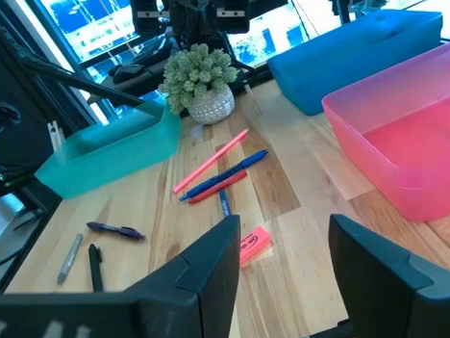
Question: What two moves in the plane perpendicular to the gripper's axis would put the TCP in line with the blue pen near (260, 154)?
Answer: Left 9 mm; down 75 mm.

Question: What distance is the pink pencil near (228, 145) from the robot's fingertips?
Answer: 415 mm.

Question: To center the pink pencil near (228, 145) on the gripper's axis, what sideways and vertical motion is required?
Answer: Left 62 mm; down 81 mm.

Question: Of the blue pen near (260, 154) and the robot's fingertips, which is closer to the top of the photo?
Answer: The blue pen near (260, 154).

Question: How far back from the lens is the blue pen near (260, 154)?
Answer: 448 mm.

